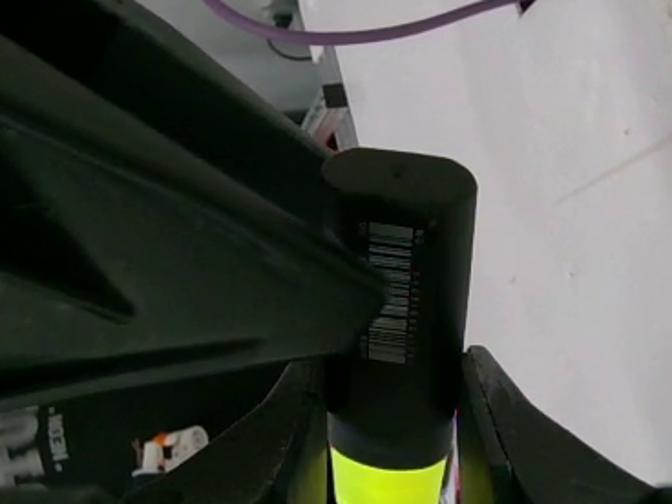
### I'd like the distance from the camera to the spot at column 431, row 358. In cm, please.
12cm

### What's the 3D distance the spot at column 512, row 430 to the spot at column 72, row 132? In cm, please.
7cm

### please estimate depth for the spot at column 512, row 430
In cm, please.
9cm

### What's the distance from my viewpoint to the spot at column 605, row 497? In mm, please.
70mm

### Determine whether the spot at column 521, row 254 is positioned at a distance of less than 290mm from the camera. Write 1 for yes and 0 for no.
0

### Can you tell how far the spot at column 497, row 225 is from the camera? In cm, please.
55cm

